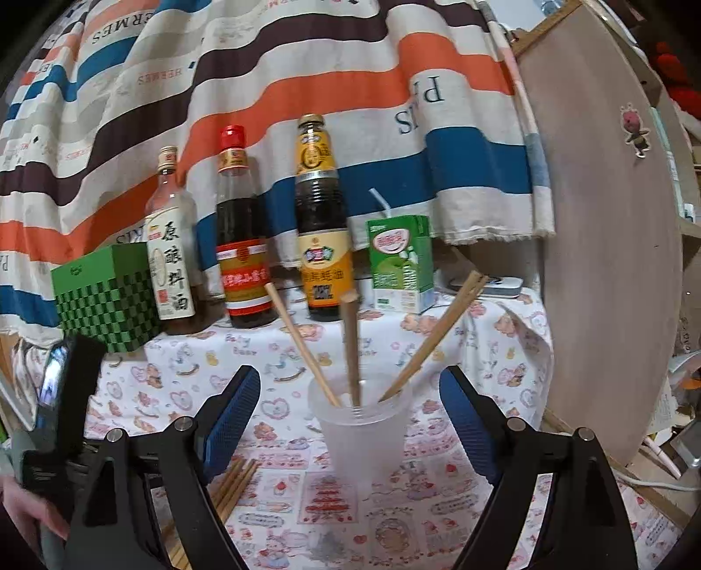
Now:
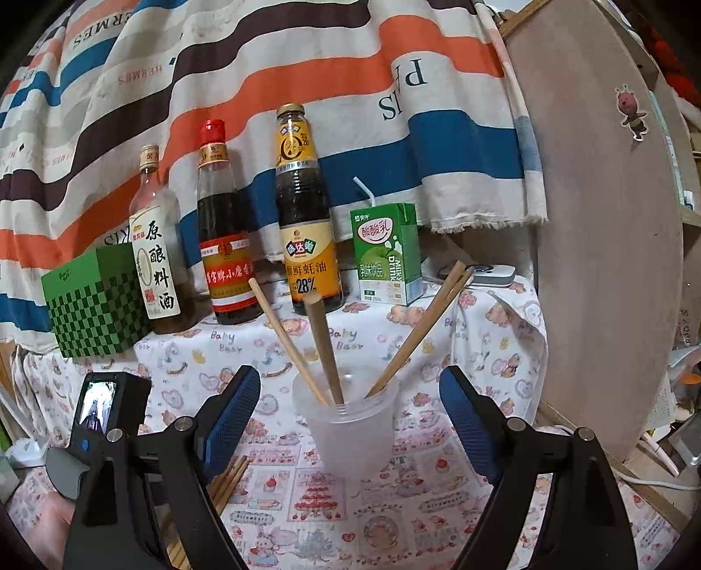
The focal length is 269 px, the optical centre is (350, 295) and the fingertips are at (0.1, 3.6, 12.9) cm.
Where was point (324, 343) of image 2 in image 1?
[352, 346]
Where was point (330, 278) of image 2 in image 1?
[346, 286]
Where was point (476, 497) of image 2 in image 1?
[485, 500]
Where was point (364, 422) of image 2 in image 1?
[378, 425]
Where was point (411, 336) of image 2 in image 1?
[425, 343]
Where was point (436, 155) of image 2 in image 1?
[452, 170]
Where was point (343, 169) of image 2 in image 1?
[360, 180]
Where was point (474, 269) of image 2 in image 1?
[486, 280]
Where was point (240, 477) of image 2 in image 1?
[249, 480]
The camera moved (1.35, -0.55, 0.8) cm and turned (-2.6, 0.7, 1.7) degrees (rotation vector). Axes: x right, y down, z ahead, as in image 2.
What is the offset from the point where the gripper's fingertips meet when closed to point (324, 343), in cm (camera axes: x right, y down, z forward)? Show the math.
Match in image 1: (352, 346)
Lens distortion: small
Corrected for the turn = (352, 346) rotated by (2.6, -0.7, -1.7) degrees = (350, 333)
Parallax in x = 350 - 324 = 26 px
Pixels from centre = 350 - 350 = 0 px
Depth = (focal length * move right - pixels from centre * move ahead) / parallax = (269 * 1.35 - 0 * 0.8) / 26 = (363.15 - 0) / 26 = 363.15 / 26 = 14.0 cm
Right of the camera = (x - centre x) * depth / focal length = (324 - 350) * 14.0 / 269 = -1.4 cm
Down from the camera = (y - centre y) * depth / focal length = (343 - 295) * 14.0 / 269 = 2.5 cm
Offset = (right, down, depth) - fingertips = (-1.4, 2.5, 14.0) - (0.1, 3.6, 12.9) = (-1.5, -1.1, 1.1) cm
Is that point where the fingertips would close? maybe
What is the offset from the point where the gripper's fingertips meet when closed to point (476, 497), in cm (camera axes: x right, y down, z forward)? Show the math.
Match in image 1: (485, 500)
Lens distortion: too large to triangulate
Depth ≈ 16.8 cm
Right of the camera ≈ 11.1 cm
Down from the camera ≈ 17.8 cm
Offset = (right, down, depth) - fingertips = (11.1, 17.8, 16.8) - (0.1, 3.6, 12.9) = (11.0, 14.2, 3.9) cm
Is that point where the fingertips would close? no
